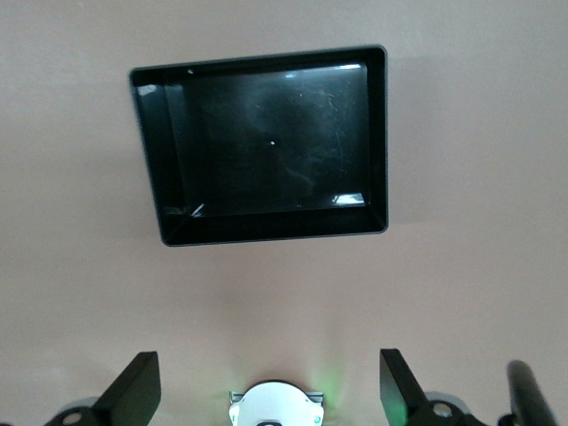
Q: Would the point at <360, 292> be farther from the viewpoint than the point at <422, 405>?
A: yes
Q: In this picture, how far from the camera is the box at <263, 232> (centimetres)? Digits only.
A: 54.9
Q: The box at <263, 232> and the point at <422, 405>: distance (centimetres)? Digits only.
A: 44.7
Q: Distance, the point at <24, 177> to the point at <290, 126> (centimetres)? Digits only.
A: 44.7
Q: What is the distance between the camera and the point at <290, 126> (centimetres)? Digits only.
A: 57.0
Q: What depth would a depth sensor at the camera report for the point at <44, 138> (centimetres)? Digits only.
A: 60.2
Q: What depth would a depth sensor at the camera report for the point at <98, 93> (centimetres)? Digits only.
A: 57.5
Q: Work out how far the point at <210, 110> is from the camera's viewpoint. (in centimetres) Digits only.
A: 57.2
